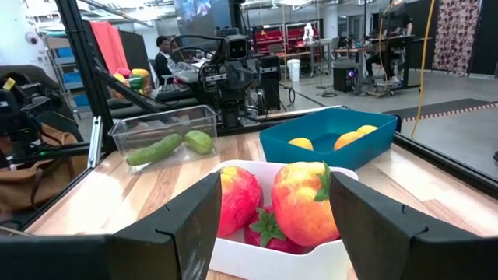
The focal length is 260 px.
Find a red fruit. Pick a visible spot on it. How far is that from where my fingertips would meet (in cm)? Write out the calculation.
Where the fingertips would meet: pixel (274, 184), depth ≈ 10.9 cm
Red fruit: pixel (241, 187), depth ≈ 30.3 cm
Ahead = object depth - fingertip depth = 30.3 - 10.9 = 19.4 cm
Right of the fingertips ≈ -2.0 cm
Down from the fingertips ≈ 3.7 cm
Straight-line distance = √(ahead² + right² + down²) = √(19.4² + (-2.0)² + 3.7²) = 19.9 cm
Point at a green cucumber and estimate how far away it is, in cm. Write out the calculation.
Location: (148, 155)
Edge pixels: (128, 164), (182, 139)
Apparent size = √((182 - 128)² + (164 - 139)²) = 60 px
Actual size ≈ 13.0 cm
Depth = focal length · actual size / apparent size = 260 · 13.0 / 60 = 56.3 cm
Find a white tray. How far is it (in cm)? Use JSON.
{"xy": [253, 263], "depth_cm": 25.3}
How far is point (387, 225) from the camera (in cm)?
6.7
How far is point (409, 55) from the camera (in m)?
4.02
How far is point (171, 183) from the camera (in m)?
0.51
